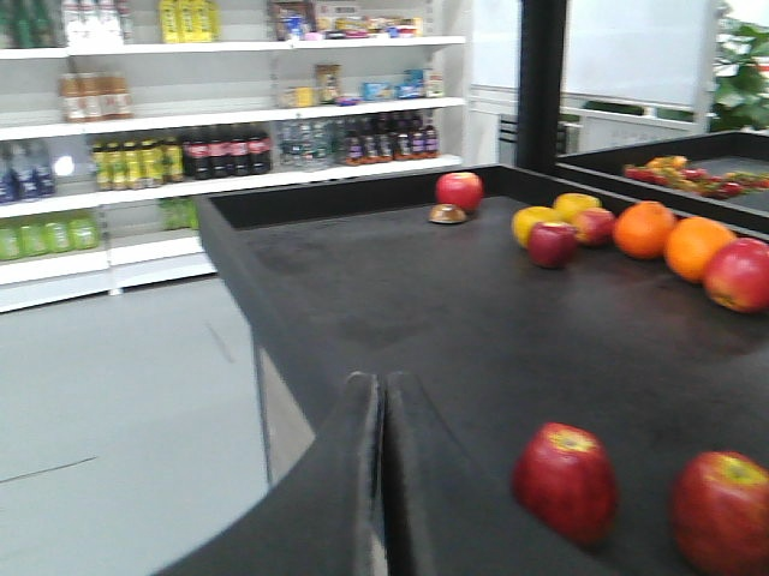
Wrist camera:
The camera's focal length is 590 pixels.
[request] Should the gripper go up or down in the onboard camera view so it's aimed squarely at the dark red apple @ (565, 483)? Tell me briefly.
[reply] Nudge it down.
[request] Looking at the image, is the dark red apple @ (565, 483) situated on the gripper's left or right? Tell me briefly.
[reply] Right, judging by the image.
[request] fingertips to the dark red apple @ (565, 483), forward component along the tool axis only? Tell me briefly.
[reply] 9.0 in ahead.
